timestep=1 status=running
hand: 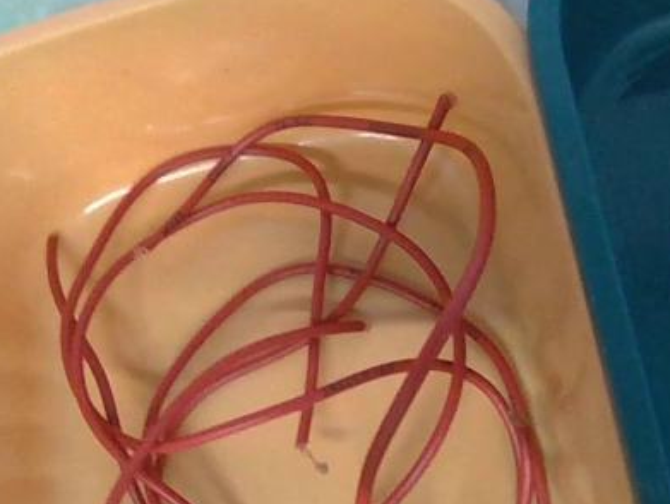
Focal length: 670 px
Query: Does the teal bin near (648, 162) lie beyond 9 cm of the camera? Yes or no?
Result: yes
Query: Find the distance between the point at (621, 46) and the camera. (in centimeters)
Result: roughly 17.6 cm
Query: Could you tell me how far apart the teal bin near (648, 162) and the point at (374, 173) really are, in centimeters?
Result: roughly 7.3 cm
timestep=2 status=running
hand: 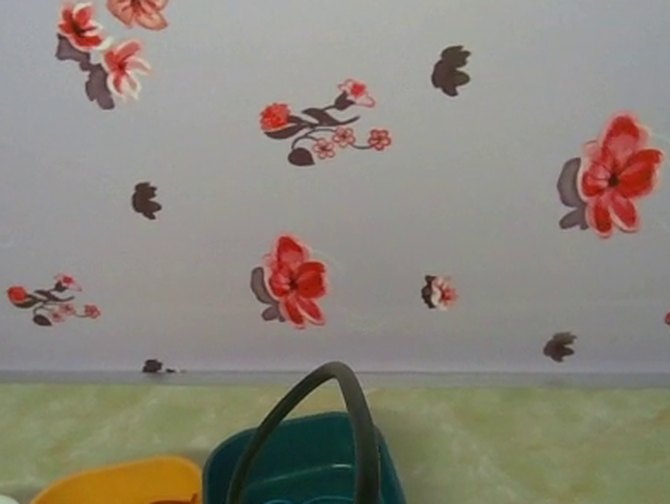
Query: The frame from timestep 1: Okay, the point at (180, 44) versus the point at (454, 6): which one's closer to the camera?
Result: the point at (454, 6)
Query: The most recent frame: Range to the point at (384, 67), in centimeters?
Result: roughly 58.9 cm
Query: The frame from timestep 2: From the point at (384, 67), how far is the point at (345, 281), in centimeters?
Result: roughly 22.8 cm
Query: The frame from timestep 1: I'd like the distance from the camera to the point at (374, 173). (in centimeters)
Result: roughly 19.3 cm
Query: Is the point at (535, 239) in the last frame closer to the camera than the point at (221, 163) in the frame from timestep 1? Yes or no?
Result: no
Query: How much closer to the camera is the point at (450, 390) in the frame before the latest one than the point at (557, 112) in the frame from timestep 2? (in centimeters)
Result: 41.2 cm
